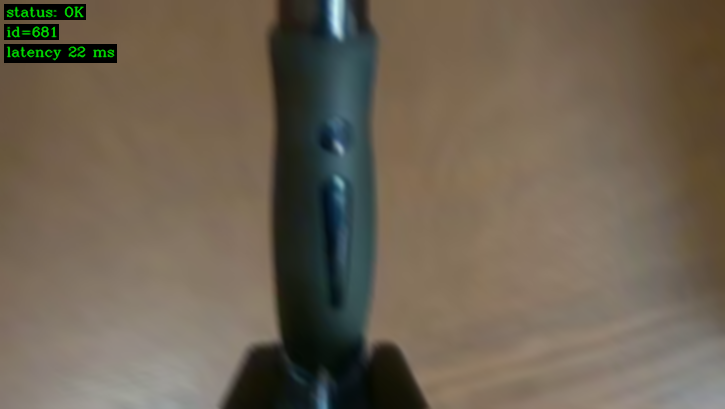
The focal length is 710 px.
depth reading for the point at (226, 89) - 198 mm
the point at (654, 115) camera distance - 198 mm
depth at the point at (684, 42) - 191 mm
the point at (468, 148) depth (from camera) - 202 mm
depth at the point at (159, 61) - 196 mm
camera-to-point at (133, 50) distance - 195 mm
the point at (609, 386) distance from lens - 225 mm
